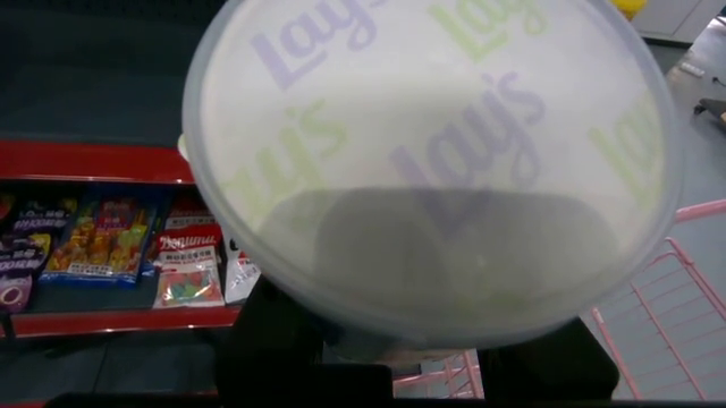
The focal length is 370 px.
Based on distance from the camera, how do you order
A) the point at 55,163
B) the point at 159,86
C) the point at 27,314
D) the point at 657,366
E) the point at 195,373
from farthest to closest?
the point at 657,366, the point at 195,373, the point at 27,314, the point at 159,86, the point at 55,163

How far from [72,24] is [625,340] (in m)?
1.86

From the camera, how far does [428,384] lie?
3.701 feet

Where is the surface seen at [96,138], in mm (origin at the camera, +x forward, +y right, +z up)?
(406, -288, 76)

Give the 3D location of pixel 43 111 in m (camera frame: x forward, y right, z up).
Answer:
(0.422, -0.358, 0.110)

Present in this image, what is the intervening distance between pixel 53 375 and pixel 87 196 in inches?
20.77

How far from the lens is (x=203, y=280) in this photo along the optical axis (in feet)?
2.43

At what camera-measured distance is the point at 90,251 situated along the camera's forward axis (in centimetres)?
72.9

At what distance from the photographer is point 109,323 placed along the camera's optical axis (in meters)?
0.69

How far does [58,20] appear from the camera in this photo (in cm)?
54.9

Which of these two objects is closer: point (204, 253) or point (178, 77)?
point (178, 77)

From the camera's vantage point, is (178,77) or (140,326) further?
(140,326)

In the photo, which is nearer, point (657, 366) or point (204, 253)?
point (204, 253)

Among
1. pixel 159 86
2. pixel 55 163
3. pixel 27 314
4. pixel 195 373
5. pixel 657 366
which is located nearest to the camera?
pixel 55 163

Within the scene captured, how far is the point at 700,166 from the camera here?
227.7 centimetres

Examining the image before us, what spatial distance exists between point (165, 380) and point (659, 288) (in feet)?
6.26

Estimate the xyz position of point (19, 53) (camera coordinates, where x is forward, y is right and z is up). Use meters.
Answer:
(0.484, -0.440, 0.200)

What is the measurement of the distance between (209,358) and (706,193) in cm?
265.9

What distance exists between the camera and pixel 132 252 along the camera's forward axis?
744 millimetres

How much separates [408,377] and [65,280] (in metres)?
0.85

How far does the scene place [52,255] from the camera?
2.346 feet

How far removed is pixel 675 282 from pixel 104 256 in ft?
6.89

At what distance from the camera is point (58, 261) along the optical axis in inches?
27.91
